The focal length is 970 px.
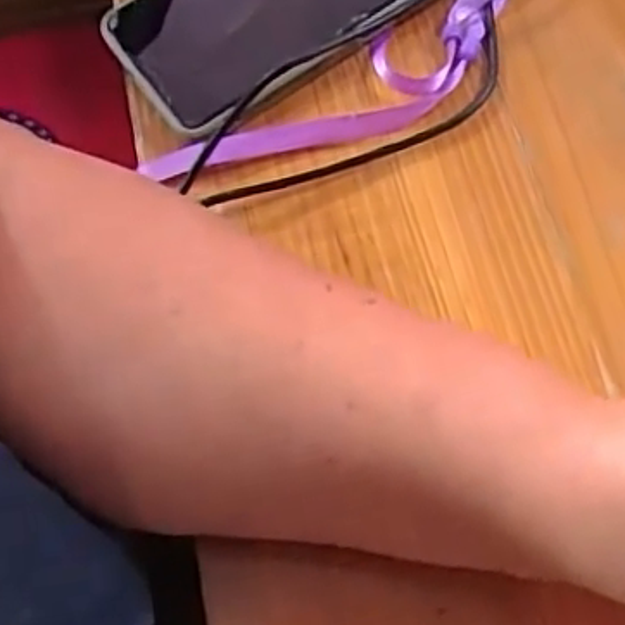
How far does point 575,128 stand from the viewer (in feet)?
1.174

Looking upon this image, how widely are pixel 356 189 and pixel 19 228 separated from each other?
121 millimetres

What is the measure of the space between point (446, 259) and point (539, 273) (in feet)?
0.109

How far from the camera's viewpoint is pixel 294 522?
0.288 m

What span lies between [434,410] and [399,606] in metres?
0.084

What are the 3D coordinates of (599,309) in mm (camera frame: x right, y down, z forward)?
(100, -1, 331)

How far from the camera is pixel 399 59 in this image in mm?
379

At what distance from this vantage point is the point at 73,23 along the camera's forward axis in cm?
49.2

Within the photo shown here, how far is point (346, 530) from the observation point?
0.284 m

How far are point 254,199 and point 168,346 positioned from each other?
0.096 meters

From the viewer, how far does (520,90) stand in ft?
1.204

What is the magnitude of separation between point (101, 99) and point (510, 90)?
0.240 m

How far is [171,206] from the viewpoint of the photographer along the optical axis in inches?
11.90

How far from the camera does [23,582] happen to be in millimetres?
238

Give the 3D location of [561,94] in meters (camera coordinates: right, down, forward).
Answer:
(0.098, -0.085, 0.365)

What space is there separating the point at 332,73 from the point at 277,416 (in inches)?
6.61

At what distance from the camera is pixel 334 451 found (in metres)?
0.258

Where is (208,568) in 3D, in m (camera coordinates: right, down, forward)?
(-0.031, 0.076, 0.308)
